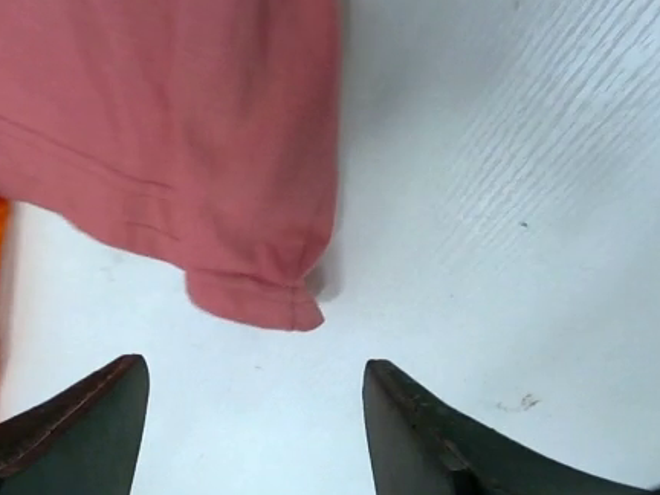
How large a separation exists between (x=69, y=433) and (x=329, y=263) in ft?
0.512

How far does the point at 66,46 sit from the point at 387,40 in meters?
0.114

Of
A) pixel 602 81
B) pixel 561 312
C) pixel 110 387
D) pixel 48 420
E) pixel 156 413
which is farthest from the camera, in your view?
pixel 156 413

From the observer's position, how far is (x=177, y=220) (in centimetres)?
23.6

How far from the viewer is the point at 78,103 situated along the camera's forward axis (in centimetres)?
22.1

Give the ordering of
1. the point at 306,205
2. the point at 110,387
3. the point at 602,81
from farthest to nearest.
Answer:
1. the point at 306,205
2. the point at 602,81
3. the point at 110,387

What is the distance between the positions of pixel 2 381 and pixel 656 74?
34.2 centimetres

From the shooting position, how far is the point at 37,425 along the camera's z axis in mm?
92

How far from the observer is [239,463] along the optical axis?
0.320 m

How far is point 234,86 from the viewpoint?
0.205 m

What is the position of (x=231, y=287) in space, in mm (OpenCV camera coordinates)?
(-37, 15, 223)

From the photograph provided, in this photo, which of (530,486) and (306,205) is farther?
(306,205)

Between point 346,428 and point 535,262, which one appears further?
point 346,428

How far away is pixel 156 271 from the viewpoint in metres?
0.261

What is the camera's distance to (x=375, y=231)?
0.752 feet

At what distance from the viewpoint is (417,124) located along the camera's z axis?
8.09 inches

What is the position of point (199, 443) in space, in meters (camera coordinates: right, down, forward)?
(-0.072, 0.109, 0.318)

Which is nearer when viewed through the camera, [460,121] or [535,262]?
[460,121]

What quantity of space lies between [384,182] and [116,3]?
0.109 metres

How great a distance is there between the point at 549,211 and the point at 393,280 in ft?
0.202

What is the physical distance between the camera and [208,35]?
0.654 ft

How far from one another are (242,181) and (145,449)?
0.202 m

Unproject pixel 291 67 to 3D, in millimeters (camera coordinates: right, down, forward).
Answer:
(-13, -58, 199)
